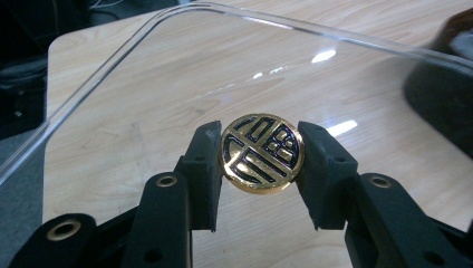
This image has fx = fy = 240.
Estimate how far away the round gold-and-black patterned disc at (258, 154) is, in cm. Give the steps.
True size ~ 3.1 cm
Opposite edges: (221, 154), (303, 154)
Size in pixels = 303 - 221 = 82 px
Depth = focal length * true size / size in pixels = 240 * 3.1 / 82 = 9.1 cm
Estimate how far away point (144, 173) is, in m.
0.200
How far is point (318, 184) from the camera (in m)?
0.081
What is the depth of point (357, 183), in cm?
7.2
